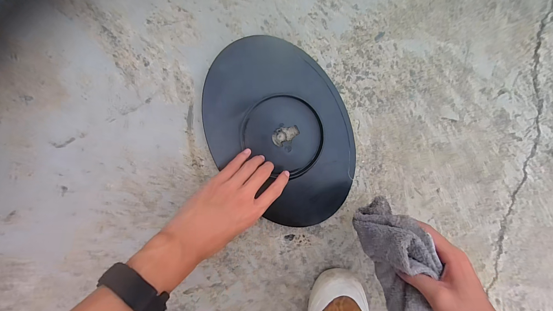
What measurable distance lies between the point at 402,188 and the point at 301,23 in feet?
1.081

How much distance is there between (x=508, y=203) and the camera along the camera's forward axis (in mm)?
467

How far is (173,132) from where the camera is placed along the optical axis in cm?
38.0

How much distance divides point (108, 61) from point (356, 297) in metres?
0.532

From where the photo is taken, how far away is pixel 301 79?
14.91 inches

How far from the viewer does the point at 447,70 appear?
42.8cm

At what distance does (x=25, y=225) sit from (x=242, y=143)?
343 millimetres

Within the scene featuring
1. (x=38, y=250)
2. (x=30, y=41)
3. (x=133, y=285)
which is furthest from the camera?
(x=38, y=250)

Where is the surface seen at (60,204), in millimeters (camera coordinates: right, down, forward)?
(-325, 74, 369)

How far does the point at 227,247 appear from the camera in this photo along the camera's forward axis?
0.414 metres

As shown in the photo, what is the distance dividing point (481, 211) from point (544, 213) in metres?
0.130

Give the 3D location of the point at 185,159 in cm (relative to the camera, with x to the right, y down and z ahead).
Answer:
(-14.3, 0.7, 38.6)

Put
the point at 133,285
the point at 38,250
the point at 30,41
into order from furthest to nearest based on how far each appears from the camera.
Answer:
the point at 38,250
the point at 30,41
the point at 133,285

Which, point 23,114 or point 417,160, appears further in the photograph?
point 417,160

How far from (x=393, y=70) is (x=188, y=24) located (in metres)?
0.335

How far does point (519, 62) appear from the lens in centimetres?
44.2

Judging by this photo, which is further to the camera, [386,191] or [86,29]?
[386,191]

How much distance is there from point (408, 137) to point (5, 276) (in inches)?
26.66

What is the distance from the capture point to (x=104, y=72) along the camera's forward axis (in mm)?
354

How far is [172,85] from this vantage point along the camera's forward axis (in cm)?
37.1

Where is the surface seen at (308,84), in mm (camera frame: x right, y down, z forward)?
(50, -110, 381)

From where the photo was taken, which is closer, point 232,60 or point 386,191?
point 232,60

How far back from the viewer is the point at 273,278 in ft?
1.404
